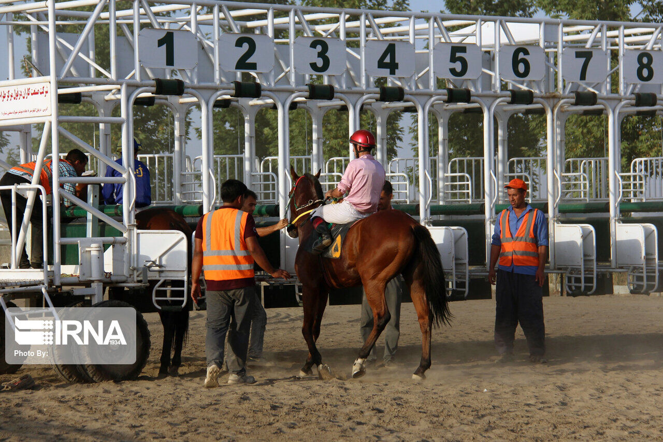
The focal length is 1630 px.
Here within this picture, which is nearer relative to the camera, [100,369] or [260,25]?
[100,369]

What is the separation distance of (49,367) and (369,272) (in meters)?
3.89

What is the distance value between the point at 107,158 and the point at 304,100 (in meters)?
7.15

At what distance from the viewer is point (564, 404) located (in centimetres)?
1248

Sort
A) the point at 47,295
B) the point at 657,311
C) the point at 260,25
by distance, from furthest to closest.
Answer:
the point at 657,311, the point at 260,25, the point at 47,295

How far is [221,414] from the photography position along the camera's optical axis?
38.0 ft

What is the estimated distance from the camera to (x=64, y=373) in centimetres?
1379

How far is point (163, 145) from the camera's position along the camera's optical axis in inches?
2188

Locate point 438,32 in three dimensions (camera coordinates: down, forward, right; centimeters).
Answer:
(-342, 2970, 195)

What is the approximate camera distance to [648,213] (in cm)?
2527

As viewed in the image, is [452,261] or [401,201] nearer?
[452,261]

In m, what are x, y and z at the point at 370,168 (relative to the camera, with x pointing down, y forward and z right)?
(-0.48, 14.95, 0.35)

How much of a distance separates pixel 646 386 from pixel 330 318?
1328 cm

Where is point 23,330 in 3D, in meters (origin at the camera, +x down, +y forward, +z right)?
(0.94, 14.02, -2.64)

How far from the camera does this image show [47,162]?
54.1 feet

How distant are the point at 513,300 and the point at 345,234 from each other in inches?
111

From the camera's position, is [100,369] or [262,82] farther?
[262,82]

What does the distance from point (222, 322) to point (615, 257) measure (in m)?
7.32

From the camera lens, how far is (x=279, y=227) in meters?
14.7

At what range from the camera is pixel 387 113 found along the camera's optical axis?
79.6 ft

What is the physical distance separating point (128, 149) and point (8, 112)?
49.8 inches

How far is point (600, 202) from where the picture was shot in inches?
855

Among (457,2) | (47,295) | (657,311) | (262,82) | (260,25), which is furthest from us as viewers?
(457,2)
